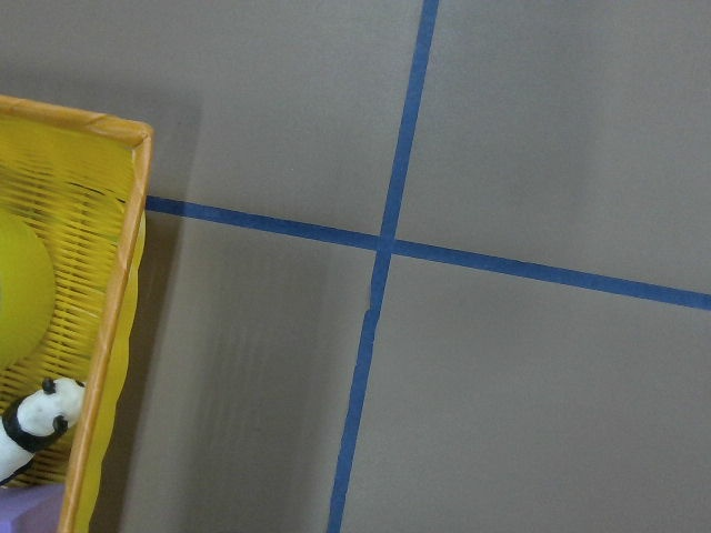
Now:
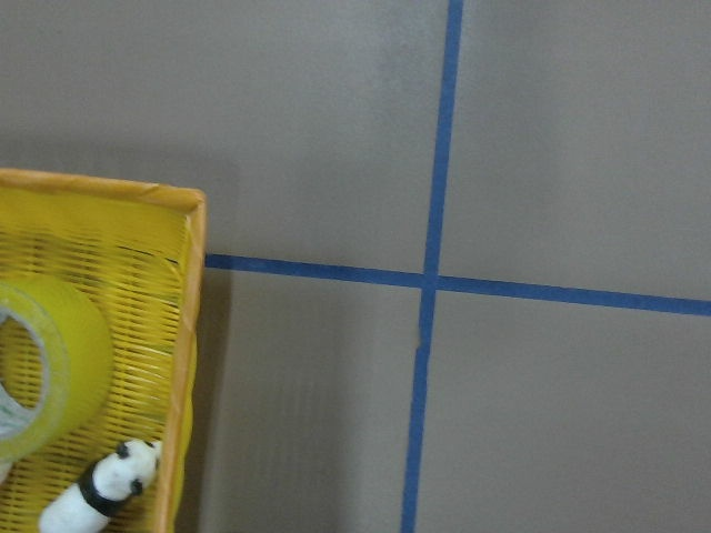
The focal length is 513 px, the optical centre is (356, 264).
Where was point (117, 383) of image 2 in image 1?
[57, 322]
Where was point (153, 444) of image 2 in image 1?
[84, 384]
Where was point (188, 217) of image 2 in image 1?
[134, 151]
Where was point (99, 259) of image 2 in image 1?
[49, 194]
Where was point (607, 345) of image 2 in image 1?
[560, 326]
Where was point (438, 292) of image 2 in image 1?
[393, 256]
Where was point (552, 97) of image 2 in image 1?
[529, 64]
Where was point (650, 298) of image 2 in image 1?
[609, 280]
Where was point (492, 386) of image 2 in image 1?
[439, 358]
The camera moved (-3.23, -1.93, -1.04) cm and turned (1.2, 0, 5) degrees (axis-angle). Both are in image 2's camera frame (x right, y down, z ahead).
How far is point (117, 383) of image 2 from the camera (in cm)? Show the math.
Match in image 1: (57, 322)
Lens distortion: small
Without the rotation = (57, 322) rotated by (-1.2, 0, -5) degrees = (63, 359)
Disparity in x = 63 - 117 = -54 px
Pixels from centre = 63 - 356 = -293 px
Depth = (focal length · move right - pixels from centre · move ahead) / disparity = (513 · (-3.23) - (-293) · (-1.04)) / (-54) = (-1656.99 - 304.72) / (-54) = -1961.71 / (-54) = 36.3 cm
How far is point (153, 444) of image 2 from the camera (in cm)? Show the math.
Match in image 1: (84, 384)
Lens distortion: small
Without the rotation = (84, 384) rotated by (-1.2, 0, -5) degrees = (94, 419)
Disparity in x = 94 - 153 = -59 px
Pixels from centre = 94 - 356 = -262 px
Depth = (focal length · move right - pixels from centre · move ahead) / disparity = (513 · (-3.23) - (-262) · (-1.04)) / (-59) = (-1656.99 - 272.48) / (-59) = -1929.47 / (-59) = 32.7 cm
